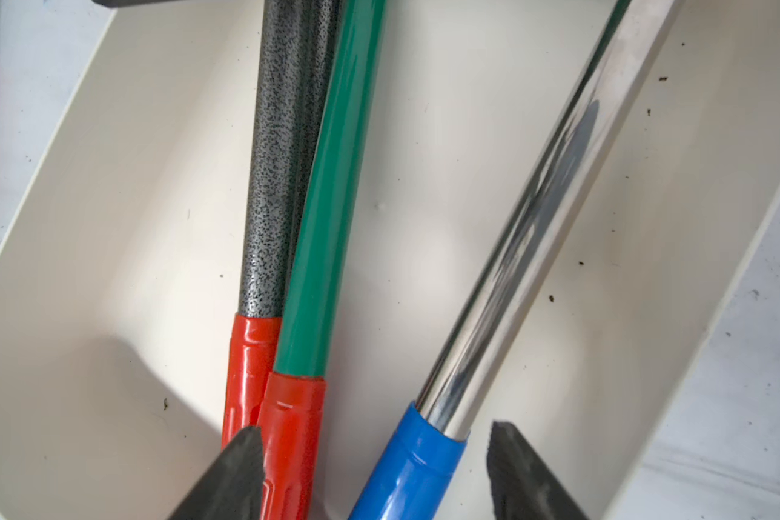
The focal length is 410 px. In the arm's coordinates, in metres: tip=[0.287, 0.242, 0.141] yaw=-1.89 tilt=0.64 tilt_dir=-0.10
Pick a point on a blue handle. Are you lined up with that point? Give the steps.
Blue handle: at (399, 501)
Going straight down, the gripper lands at: (414, 360)
Gap right in the picture ≈ -0.002 m
Gap up in the picture ≈ -0.040 m
Picture right, in the arm's axes = (cos(yaw), sin(yaw)) = (cos(-1.89), sin(-1.89)) = (-0.314, -0.949)
Picture up, in the arm's axes = (-sin(yaw), cos(yaw)) = (0.949, -0.314)
Move = gap right × picture right + gap up × picture up = -0.002 × (-0.314, -0.949) + (-0.040) × (0.949, -0.314) = (-0.037, 0.014) m
Goal = tip + move = (0.287, 0.242) + (-0.037, 0.014) = (0.250, 0.256) m
Distance to move = √((-0.037)² + 0.014²) = 0.040 m
Lined up (within 0.02 m)? 0.040 ≥ 0.02, so no
